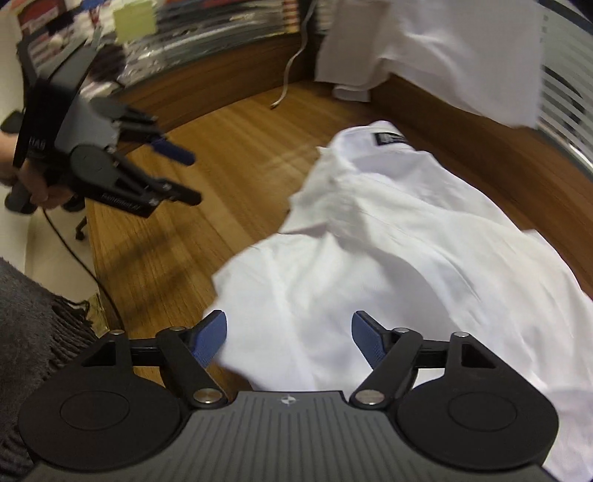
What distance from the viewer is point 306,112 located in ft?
1.645

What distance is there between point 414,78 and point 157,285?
451 millimetres

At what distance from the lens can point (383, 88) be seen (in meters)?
0.452

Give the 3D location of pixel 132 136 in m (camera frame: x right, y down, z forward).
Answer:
(-0.143, -0.101, 0.208)

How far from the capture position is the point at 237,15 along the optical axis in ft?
1.269

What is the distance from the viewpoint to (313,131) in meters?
0.462

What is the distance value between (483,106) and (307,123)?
31.5 cm

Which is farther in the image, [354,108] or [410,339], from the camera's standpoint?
[354,108]

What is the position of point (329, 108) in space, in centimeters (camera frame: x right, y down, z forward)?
(8.4, -28.4, 50.6)

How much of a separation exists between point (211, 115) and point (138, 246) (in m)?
0.332

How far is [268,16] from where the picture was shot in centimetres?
42.3

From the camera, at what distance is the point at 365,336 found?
0.107 m

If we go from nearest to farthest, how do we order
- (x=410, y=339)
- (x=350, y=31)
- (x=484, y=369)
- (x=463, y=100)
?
(x=484, y=369)
(x=410, y=339)
(x=463, y=100)
(x=350, y=31)

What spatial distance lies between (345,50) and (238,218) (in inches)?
15.03

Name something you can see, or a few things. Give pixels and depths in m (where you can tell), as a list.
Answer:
- dark label [389, 139]: 0.310 m
- crumpled white shirt [389, 260]
- white cable [282, 96]

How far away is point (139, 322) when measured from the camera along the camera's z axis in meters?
0.272

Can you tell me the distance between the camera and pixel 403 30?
27.6 cm

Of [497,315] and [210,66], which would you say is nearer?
[497,315]
